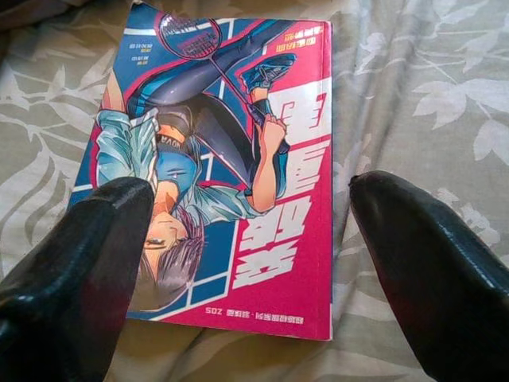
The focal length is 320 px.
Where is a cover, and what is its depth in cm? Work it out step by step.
Position in the image: (215, 113)
Edge pixels: (84, 156), (331, 181)
Size in pixels = √((331 − 84)² + (181 − 156)²) = 248 px
Actual size ≈ 13.0 cm
Distance from the camera = focal length × actual size / size in pixels = 320 × 13.0 / 248 = 16.8 cm
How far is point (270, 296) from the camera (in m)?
0.142
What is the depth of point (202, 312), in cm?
14.1
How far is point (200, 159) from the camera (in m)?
0.169
